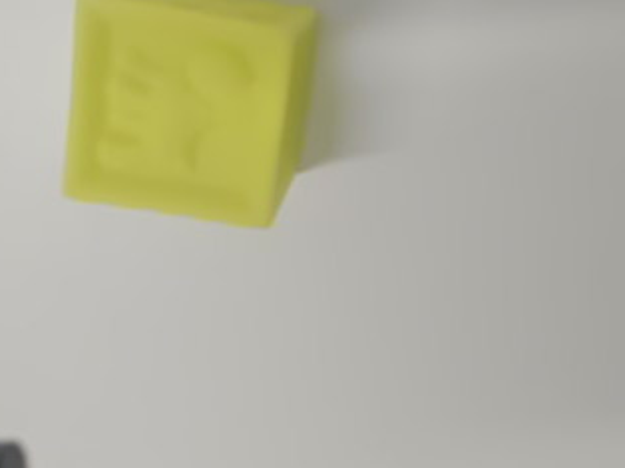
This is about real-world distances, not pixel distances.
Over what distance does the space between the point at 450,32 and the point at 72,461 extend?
191mm

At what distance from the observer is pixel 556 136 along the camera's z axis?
0.991 feet

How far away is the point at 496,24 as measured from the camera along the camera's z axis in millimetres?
294

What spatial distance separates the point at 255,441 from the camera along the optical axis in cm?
34.6

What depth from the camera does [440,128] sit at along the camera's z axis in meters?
0.305

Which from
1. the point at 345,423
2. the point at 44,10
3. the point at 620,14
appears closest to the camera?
the point at 620,14

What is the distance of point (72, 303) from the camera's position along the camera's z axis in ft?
1.107

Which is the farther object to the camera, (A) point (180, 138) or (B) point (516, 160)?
(B) point (516, 160)

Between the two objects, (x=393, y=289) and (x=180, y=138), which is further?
(x=393, y=289)

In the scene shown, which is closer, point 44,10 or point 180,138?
point 180,138

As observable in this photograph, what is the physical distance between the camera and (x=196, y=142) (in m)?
0.266

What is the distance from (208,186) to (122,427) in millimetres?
118

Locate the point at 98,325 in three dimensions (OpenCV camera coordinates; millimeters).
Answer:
(-68, 29, 339)

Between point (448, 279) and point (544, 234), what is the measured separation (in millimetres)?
34

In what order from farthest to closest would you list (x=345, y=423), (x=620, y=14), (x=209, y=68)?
(x=345, y=423)
(x=620, y=14)
(x=209, y=68)

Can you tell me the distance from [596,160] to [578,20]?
43 mm

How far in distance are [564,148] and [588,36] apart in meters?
0.035

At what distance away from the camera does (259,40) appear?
25.5 cm

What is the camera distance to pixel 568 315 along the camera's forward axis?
12.58 inches

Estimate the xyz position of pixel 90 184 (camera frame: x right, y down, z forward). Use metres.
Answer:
(-0.057, -0.013, 0.269)

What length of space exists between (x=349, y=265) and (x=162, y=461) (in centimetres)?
9.5

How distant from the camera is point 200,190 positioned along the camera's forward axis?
268 mm

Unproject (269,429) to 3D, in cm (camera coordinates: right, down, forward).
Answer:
(-1.4, 6.5, 34.4)
